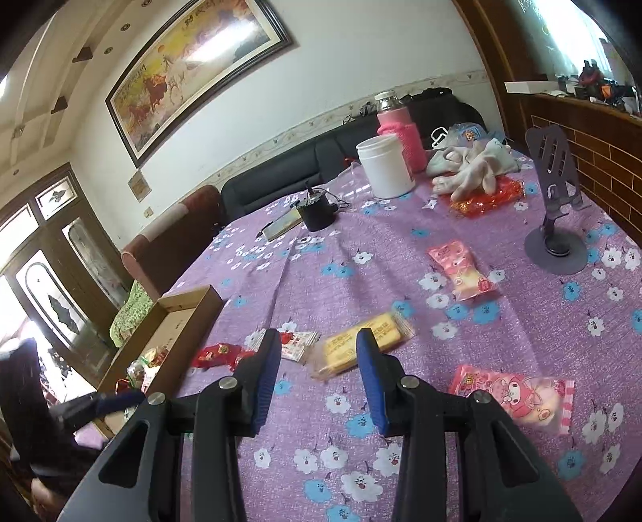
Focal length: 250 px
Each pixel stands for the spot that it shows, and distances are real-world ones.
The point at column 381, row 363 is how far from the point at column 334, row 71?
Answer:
1.79 m
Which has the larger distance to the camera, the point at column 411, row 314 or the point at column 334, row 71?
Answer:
The point at column 334, row 71
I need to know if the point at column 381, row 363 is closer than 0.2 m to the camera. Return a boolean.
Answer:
True
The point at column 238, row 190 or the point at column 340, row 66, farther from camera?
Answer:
The point at column 238, row 190
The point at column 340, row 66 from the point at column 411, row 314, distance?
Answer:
1.72 m
